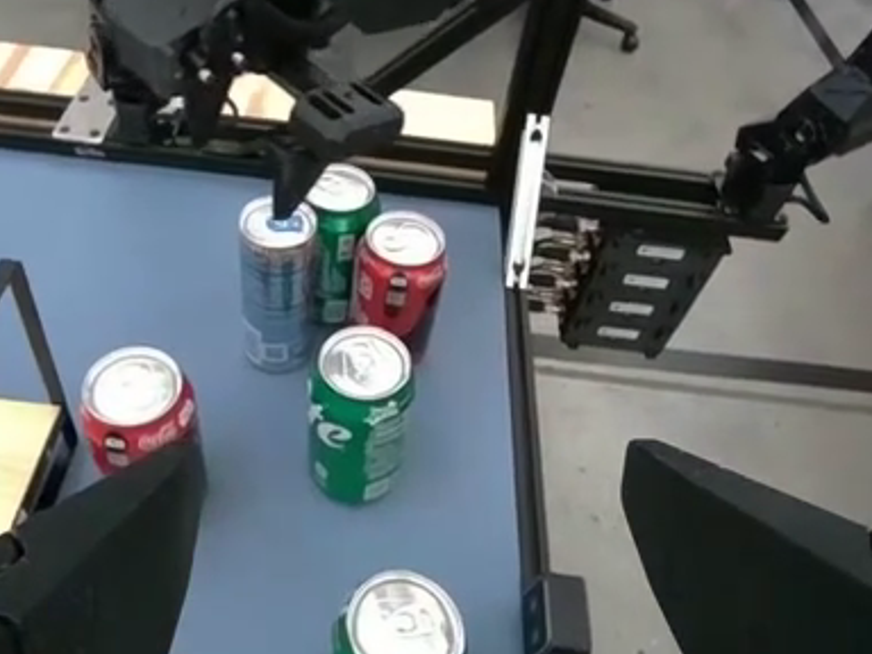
For a person standing opposite the camera and facing it, which side of the green can @ column 344, row 221 is the red can @ column 139, row 412 on from their point of view, left or right?

right

Which horizontal direction in the image must a gripper holding the red can @ column 139, row 412 go to deliver it to the green can @ column 344, row 221, right or left?

right

For a loop over y counting up from 0 in top-left-origin pixel coordinates, which is reached first, the red can @ column 139, row 412 or the green can @ column 344, row 221?

the green can

